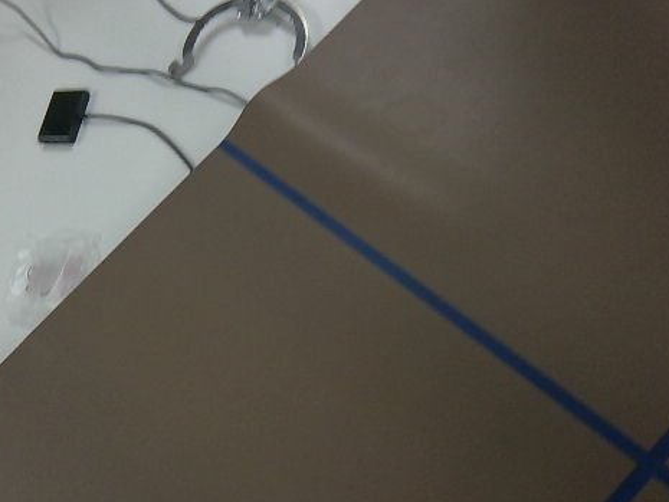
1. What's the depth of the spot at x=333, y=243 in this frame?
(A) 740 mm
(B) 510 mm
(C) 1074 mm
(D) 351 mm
(B) 510 mm
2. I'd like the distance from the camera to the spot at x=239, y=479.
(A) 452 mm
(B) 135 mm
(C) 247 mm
(A) 452 mm
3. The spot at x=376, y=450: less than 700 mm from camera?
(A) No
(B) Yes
(B) Yes
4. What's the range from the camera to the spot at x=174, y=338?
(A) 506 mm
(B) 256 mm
(A) 506 mm
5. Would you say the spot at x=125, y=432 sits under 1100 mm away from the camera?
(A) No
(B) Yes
(B) Yes
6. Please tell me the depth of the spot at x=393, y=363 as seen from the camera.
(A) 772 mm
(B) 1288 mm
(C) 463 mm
(C) 463 mm
